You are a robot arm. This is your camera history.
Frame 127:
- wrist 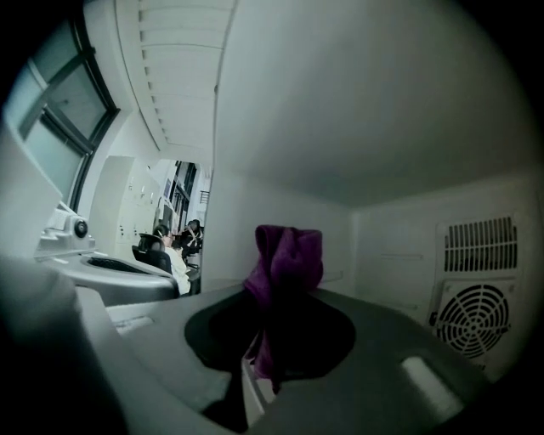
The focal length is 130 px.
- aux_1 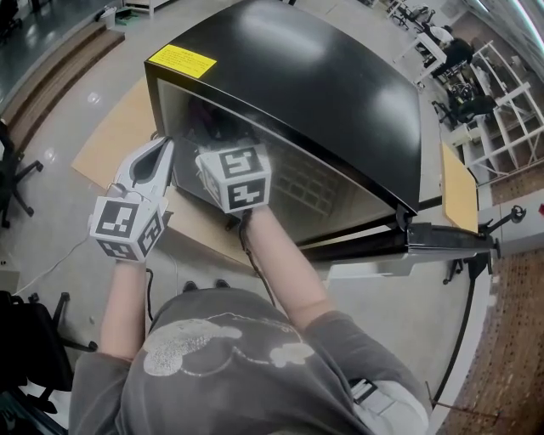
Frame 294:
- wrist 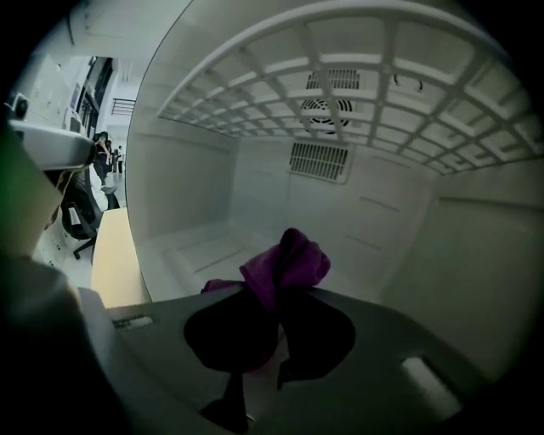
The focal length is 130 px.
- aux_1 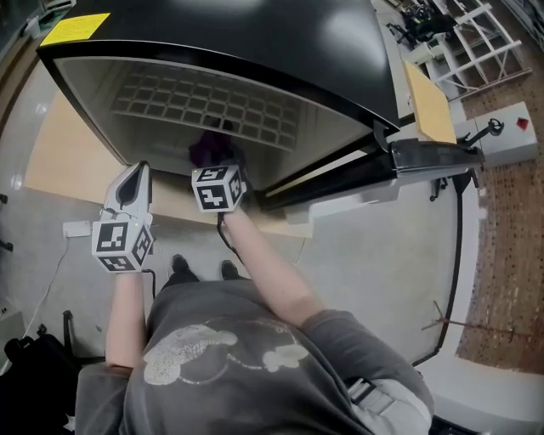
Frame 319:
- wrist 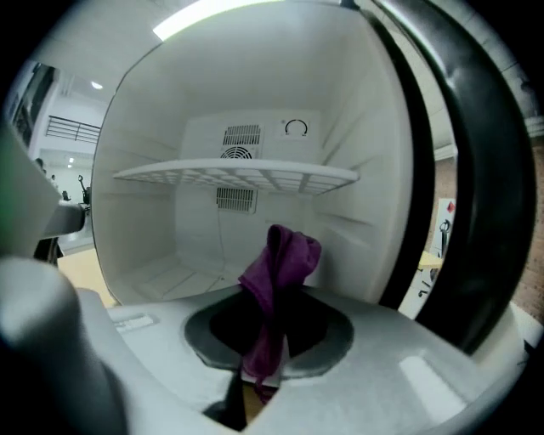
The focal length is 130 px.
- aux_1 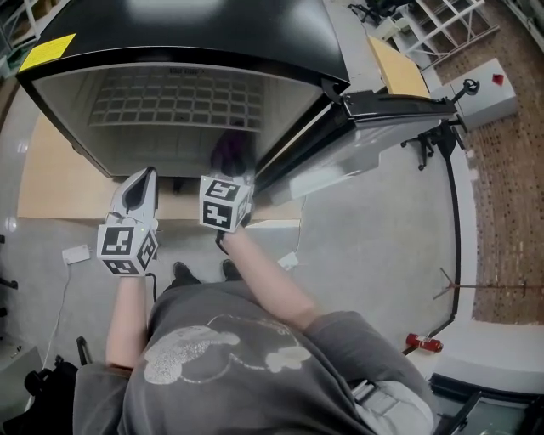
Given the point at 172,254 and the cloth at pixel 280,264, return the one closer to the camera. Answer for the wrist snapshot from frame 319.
cloth at pixel 280,264
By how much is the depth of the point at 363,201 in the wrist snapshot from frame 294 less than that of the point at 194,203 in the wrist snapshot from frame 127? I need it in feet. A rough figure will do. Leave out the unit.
12
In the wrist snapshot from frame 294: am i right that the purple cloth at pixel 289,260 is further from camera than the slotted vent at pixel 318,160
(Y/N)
N
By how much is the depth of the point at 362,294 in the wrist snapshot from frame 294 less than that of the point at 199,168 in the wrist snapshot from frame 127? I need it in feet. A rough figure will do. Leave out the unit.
13
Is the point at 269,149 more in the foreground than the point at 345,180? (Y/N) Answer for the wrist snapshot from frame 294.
N
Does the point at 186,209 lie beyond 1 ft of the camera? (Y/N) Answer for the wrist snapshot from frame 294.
N
